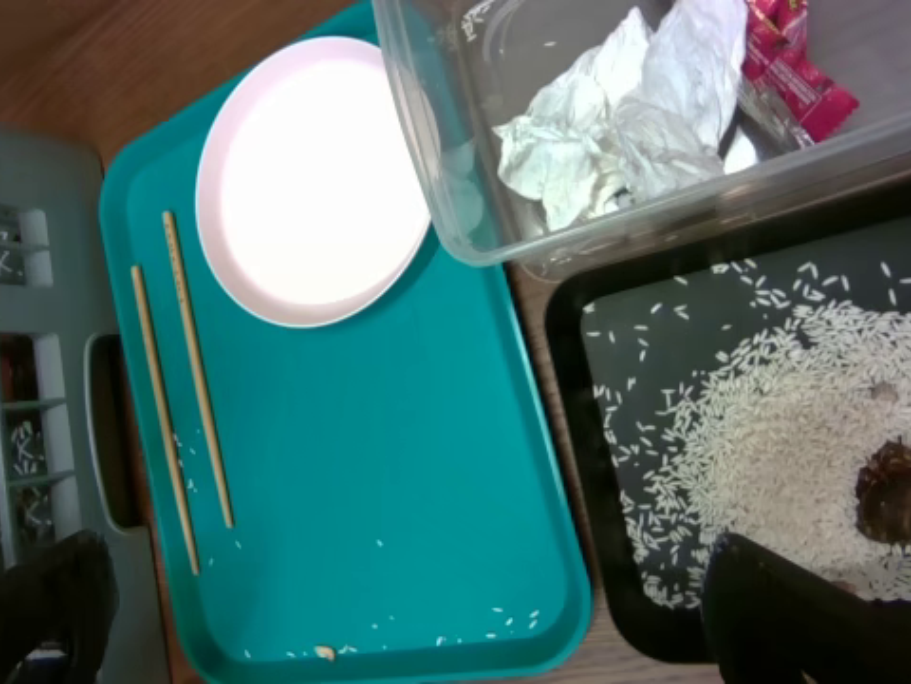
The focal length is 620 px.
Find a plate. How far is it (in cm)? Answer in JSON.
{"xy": [312, 209], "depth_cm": 40.9}
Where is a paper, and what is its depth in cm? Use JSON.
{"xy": [612, 141], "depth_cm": 29.4}
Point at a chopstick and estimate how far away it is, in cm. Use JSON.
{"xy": [169, 219], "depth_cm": 46.9}
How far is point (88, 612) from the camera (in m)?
0.09
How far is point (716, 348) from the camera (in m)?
0.30
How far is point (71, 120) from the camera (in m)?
0.54
